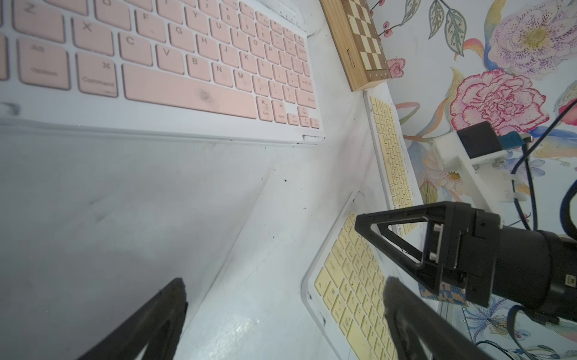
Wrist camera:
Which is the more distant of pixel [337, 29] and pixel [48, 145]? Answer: pixel [337, 29]
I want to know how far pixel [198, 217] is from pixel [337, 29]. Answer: about 31cm
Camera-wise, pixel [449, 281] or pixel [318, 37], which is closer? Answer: pixel [449, 281]
